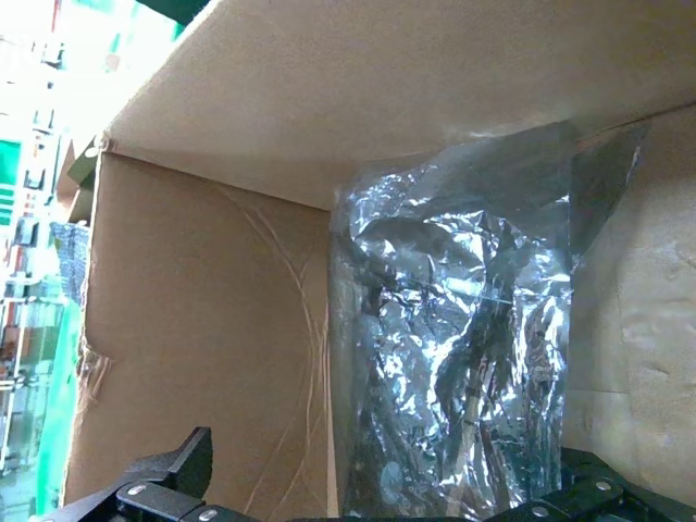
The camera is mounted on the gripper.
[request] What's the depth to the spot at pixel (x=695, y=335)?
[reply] Approx. 0.161 m.
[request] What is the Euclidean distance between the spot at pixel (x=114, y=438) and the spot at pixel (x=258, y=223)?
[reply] Approx. 0.142 m.
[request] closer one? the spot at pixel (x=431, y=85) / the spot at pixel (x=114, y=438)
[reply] The spot at pixel (x=431, y=85).
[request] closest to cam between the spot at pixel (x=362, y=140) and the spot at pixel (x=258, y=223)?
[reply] The spot at pixel (x=362, y=140).
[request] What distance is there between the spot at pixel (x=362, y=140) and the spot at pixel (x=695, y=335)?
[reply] Approx. 0.158 m.
